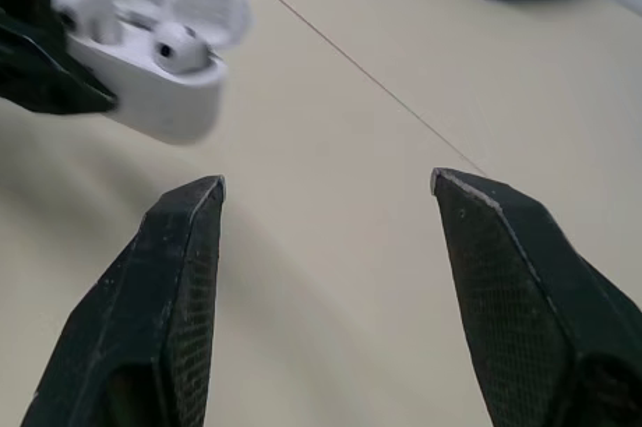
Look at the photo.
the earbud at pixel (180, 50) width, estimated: 0.6 in
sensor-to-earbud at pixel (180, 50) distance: 5.9 in
